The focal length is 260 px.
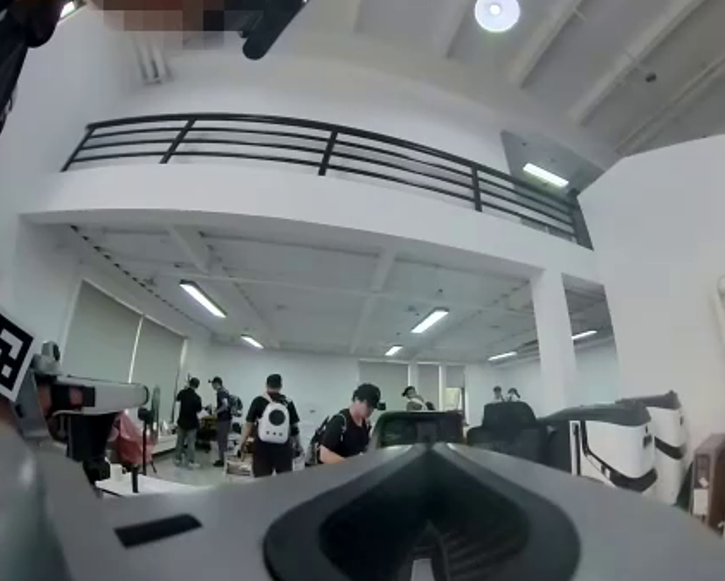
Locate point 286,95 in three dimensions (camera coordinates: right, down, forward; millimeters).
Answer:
(-982, -2250, 2753)

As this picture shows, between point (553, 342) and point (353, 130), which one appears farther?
point (353, 130)

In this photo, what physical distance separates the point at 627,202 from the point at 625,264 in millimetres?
696

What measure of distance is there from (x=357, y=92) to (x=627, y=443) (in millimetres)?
4185

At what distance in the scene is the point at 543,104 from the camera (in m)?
3.41

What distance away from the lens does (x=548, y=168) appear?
435.6 centimetres

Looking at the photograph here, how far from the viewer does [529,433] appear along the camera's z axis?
1179 mm

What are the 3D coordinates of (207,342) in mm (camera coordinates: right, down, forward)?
(-3495, 1061, 5583)

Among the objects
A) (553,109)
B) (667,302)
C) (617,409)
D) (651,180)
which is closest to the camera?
(617,409)

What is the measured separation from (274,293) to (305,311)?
66.8cm

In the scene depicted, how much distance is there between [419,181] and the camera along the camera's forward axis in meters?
2.39

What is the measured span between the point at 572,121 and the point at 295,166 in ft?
16.44

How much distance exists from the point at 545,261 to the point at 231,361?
19.791 feet

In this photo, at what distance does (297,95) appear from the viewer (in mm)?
2767

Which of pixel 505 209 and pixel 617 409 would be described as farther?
pixel 505 209

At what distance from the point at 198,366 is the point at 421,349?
4857 millimetres

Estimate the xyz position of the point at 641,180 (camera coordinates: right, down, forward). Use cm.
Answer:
(268.5, -125.5, 156.5)

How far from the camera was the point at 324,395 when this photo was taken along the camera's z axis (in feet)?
17.70

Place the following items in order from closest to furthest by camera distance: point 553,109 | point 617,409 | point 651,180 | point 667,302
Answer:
point 617,409, point 667,302, point 651,180, point 553,109

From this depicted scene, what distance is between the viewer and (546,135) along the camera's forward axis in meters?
3.05

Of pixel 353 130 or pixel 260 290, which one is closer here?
pixel 353 130

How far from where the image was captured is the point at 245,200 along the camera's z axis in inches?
71.42

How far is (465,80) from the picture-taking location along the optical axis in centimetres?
317.6
